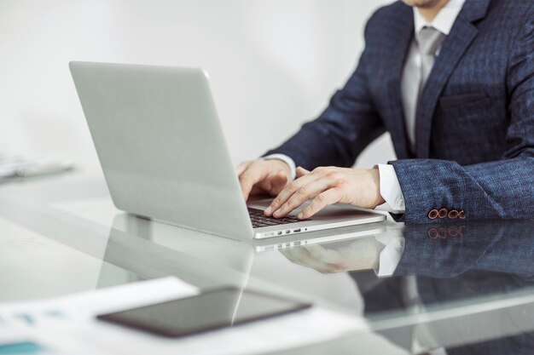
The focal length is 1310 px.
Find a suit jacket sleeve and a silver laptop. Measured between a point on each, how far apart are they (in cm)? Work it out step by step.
Suit jacket sleeve: pixel (339, 125), depth: about 258.2 cm
Silver laptop: pixel (177, 154), depth: about 171.6 cm
Difference in the image plane: about 27.0 cm
Depth difference = 258.2 - 171.6 = 86.6 cm
Straight-line distance = sqrt(difference in the image plane^2 + depth difference^2) = sqrt(27.0^2 + 86.6^2) = 90.7 cm
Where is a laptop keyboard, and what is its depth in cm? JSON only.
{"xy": [268, 220], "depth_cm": 177.9}
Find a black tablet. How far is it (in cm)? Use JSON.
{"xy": [205, 312], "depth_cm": 133.1}
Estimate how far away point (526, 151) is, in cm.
202.6
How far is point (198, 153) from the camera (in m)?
1.673
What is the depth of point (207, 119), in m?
1.624
